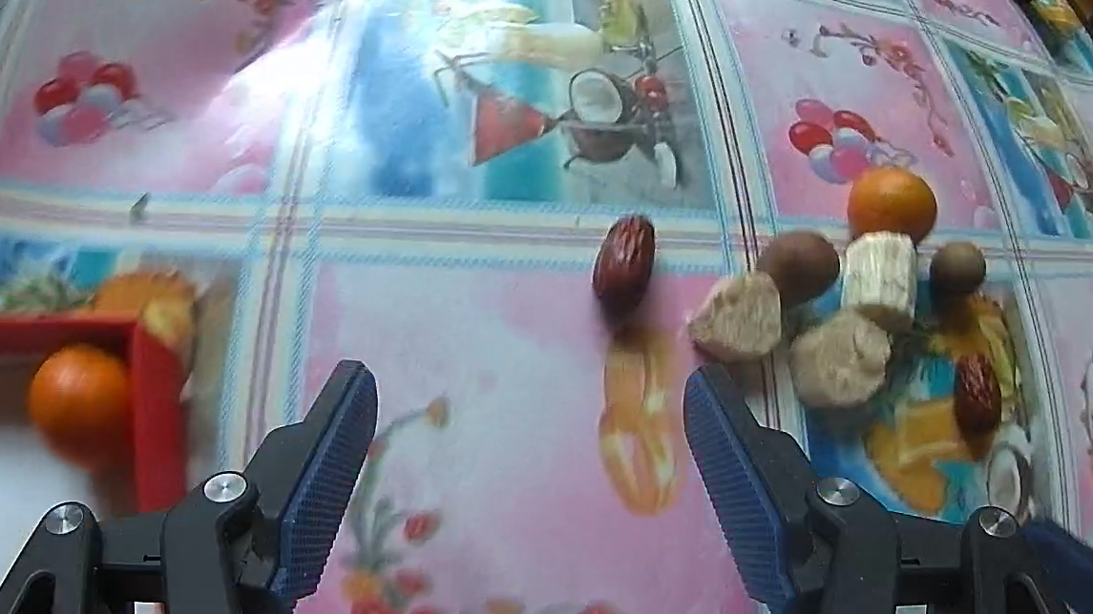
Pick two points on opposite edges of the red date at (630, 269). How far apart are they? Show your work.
Real size ≈ 1.7 cm
Opposite edges: (595, 261), (652, 274)
Size in pixels = √((652 - 595)² + (274 - 261)²) = 58 px
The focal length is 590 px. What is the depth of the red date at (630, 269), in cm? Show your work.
Depth = focal length · real size / size in pixels = 590 · 1.7 / 58 = 17.3 cm
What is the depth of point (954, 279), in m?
0.175
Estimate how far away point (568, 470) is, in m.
0.150
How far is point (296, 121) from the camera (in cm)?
19.2
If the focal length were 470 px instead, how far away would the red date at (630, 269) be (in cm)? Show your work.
Depth = focal length · real size / size in pixels = 470 · 1.7 / 58 = 13.8 cm
